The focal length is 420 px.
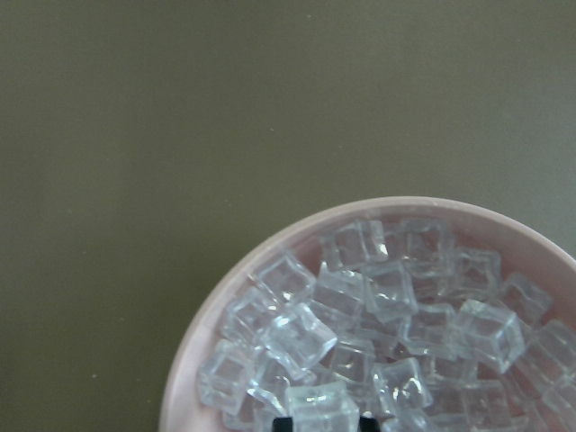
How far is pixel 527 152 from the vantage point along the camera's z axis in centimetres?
26.5

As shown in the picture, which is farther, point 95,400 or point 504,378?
point 95,400

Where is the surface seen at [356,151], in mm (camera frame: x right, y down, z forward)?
(43, -40, 266)

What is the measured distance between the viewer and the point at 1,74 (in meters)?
0.268

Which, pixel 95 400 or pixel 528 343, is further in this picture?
pixel 95 400

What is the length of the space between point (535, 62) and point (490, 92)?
3.5 centimetres

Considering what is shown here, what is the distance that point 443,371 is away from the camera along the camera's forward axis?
8.15 inches

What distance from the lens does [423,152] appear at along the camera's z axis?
0.873 feet

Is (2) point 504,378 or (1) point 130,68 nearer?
(2) point 504,378

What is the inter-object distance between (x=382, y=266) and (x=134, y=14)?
0.730ft

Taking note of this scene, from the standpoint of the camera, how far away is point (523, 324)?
0.190 m

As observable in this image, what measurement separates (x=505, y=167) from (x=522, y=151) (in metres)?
0.015

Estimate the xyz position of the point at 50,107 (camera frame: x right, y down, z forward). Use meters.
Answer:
(-0.153, -0.069, 0.268)

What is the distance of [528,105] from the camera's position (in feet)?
0.873

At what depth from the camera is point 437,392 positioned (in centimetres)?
20.8

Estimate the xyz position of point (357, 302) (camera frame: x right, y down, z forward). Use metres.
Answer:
(0.034, 0.043, 0.203)

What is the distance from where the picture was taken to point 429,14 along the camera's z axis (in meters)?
0.268

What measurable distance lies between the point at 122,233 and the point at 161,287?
0.139 feet

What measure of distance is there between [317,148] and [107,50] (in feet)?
0.490

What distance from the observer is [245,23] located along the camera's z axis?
0.881 ft

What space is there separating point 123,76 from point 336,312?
0.653 ft
